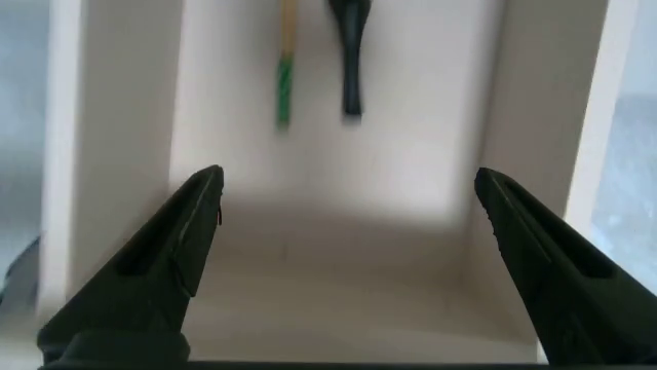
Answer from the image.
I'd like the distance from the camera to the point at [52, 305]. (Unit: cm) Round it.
22cm.
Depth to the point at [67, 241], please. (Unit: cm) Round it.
22cm.
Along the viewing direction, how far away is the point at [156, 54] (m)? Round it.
0.30m.
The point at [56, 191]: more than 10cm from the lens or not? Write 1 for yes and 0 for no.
1
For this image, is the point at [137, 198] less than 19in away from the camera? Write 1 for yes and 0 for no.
1
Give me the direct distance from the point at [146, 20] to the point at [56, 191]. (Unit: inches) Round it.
6in.
